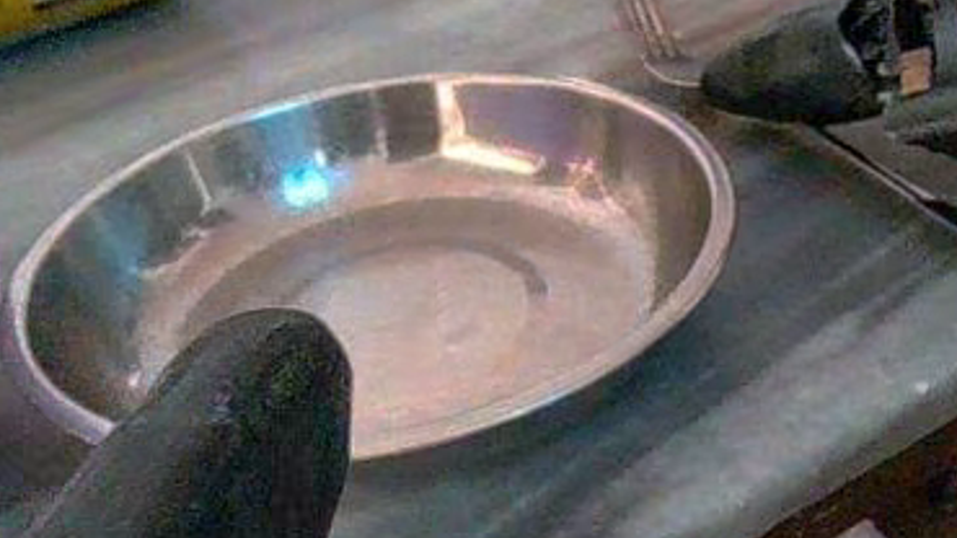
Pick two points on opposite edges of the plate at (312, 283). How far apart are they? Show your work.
Actual size ≈ 15.1 cm
Endpoints: (13, 350), (730, 190)
Apparent size = √((730 − 13)² + (350 − 190)²) = 735 px
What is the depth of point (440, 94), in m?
0.289
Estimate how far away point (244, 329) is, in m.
0.090
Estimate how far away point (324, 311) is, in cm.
25.0
